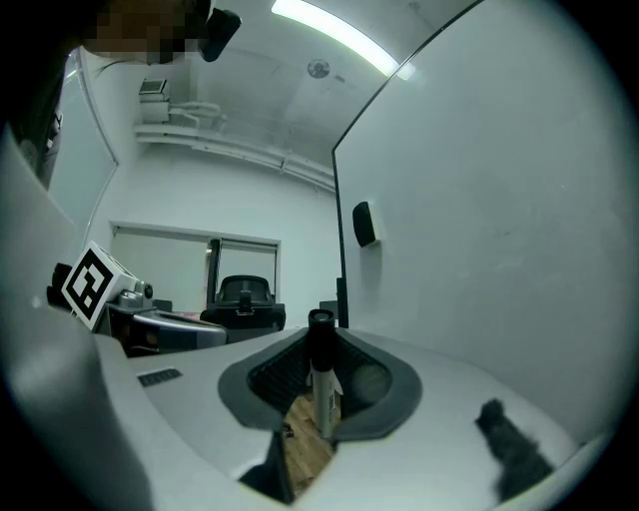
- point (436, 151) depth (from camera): 210 mm
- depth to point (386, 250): 322 mm
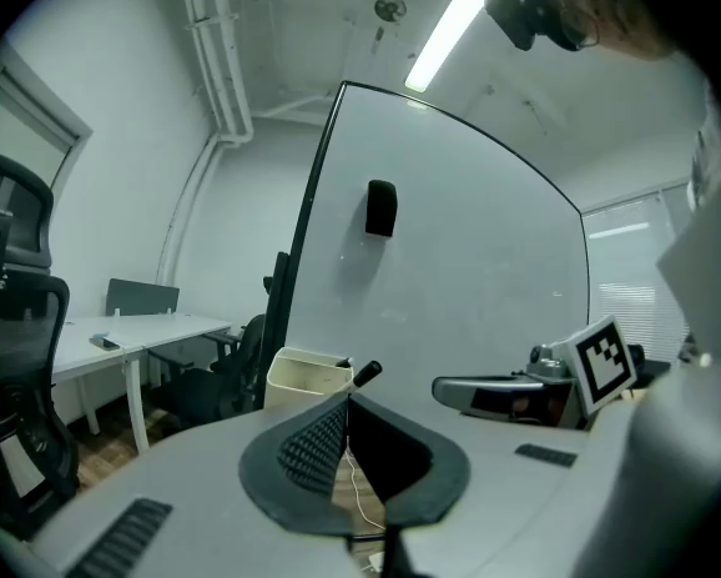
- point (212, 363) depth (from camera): 1173 mm
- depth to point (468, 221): 411 mm
